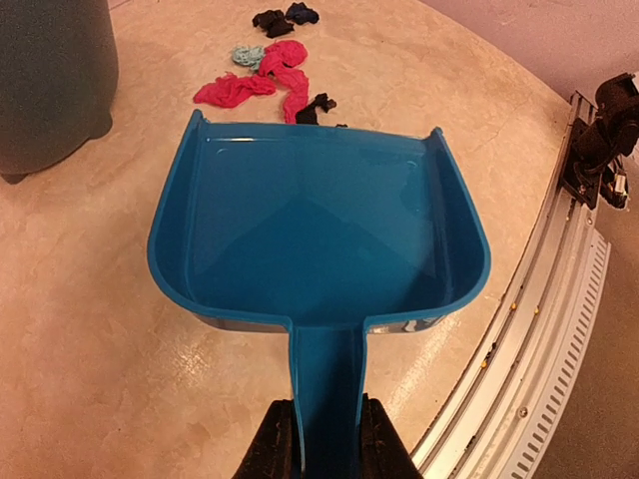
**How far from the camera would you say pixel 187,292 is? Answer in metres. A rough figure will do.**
0.12 m.

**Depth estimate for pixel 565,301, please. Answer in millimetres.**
Close to 324 mm.

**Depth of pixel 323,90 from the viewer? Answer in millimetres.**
395 mm.

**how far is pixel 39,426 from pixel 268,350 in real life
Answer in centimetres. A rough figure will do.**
About 22 cm.

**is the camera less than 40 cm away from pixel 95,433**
yes

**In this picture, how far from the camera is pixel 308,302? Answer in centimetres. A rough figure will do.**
Maybe 12 cm.

